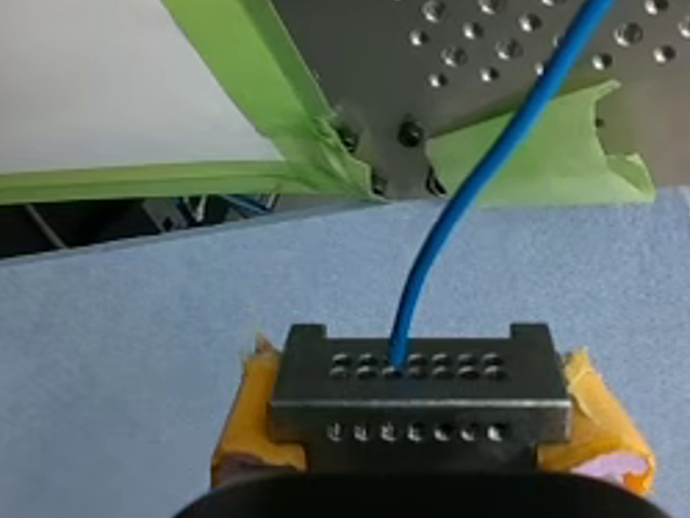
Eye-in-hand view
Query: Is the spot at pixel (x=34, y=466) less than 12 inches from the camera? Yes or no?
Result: no
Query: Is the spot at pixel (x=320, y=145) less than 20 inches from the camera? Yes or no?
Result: yes
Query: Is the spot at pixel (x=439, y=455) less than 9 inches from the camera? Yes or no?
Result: yes
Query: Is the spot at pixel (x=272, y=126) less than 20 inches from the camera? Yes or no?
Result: yes
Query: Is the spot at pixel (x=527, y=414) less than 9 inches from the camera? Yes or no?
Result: yes
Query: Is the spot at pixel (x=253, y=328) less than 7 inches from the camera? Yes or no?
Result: no
